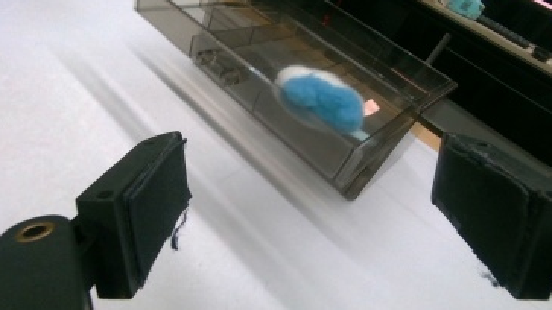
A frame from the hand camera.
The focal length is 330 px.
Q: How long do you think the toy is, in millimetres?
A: 60 millimetres
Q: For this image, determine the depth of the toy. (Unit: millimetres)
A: 198 millimetres
